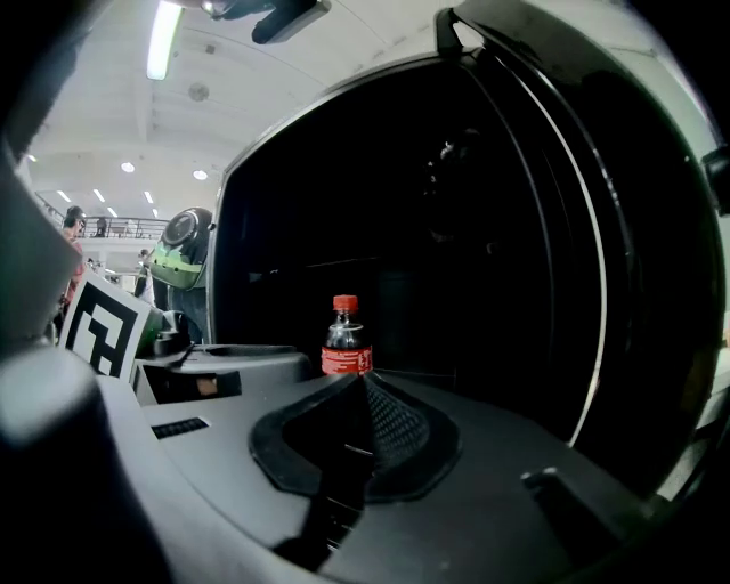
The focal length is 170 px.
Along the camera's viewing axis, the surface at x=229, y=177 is 22 centimetres out.
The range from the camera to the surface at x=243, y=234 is 26 centimetres.
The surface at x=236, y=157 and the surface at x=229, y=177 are 4 centimetres apart.
